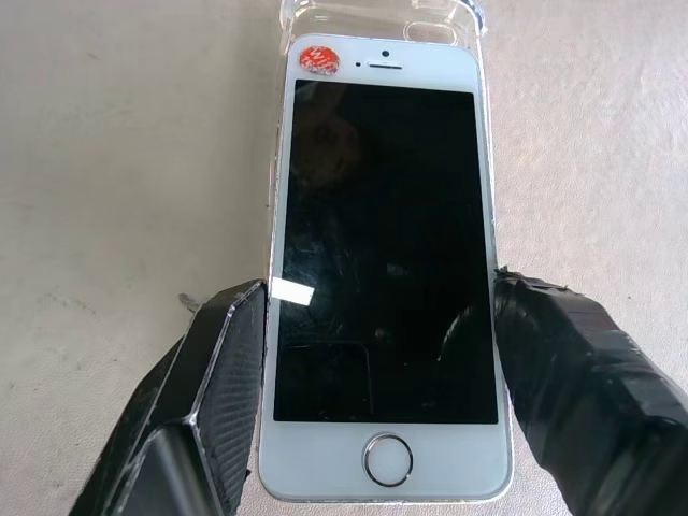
Is pixel (x=582, y=122) more than 33 cm from where the picture was taken? Return JSON. -> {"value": false}
Camera-to-pixel (x=31, y=86) range? Report lengths in cm. Return JSON. -> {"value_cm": 11.4}
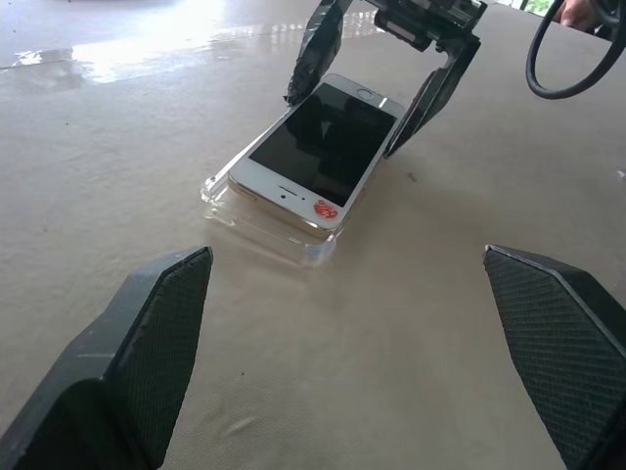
Is pixel (x=269, y=151) more than 10 cm from where the picture was taken? Return JSON. -> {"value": true}
Camera-to-pixel (x=171, y=235) range? Report lengths in cm. Return JSON. -> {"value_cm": 15.1}
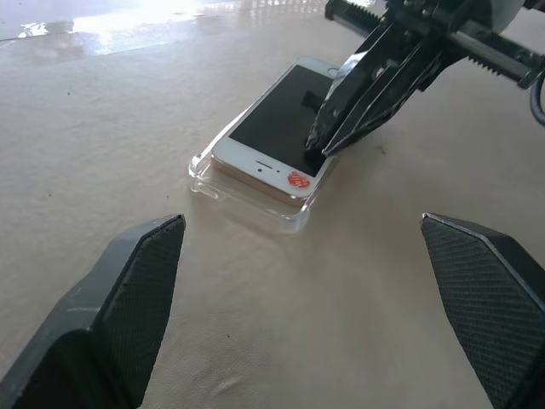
Is pixel (x=109, y=390) more than 2 cm from where the picture was taken? Return JSON. -> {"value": true}
Camera-to-white smartphone at (x=278, y=140) range? Report lengths in cm. Return JSON. -> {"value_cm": 16.9}
